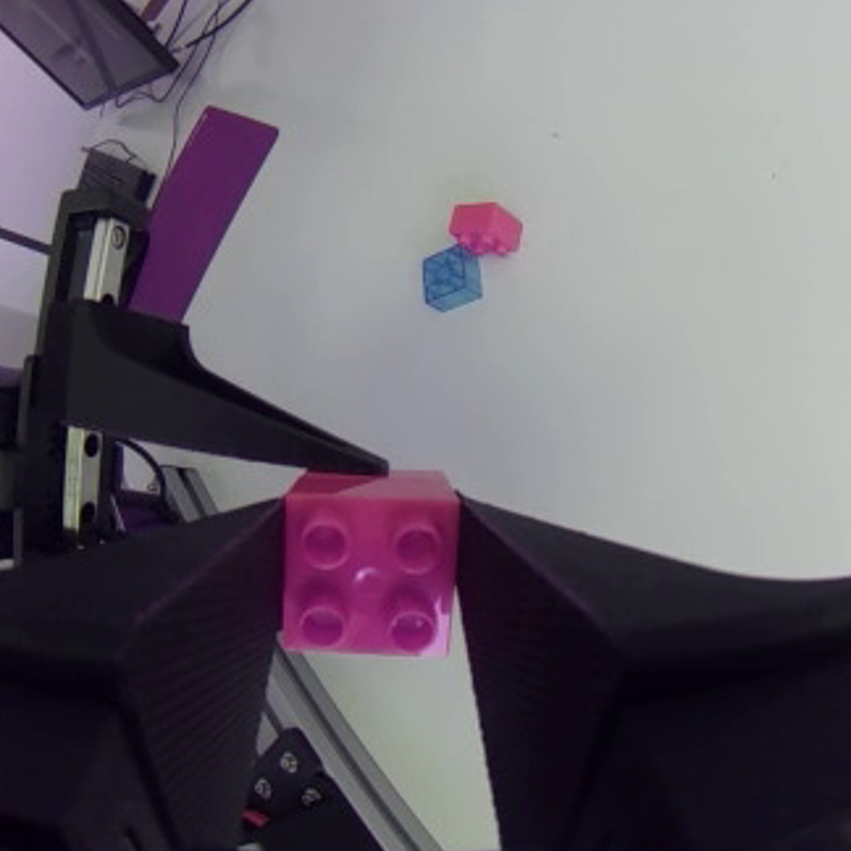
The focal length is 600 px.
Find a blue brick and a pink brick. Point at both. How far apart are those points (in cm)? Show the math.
Blue brick: at (450, 266), depth ≈ 36.3 cm
Pink brick: at (487, 227), depth ≈ 33.4 cm
Gap in the image plane ≈ 2.6 cm
Depth gap = 36.3 - 33.4 = 2.9 cm
Distance = √(gap in the image plane² + depth gap²) = √(2.6² + 2.9²) = 3.9 cm
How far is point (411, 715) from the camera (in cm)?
31.3
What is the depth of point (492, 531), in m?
0.08
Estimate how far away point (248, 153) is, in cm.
63.1
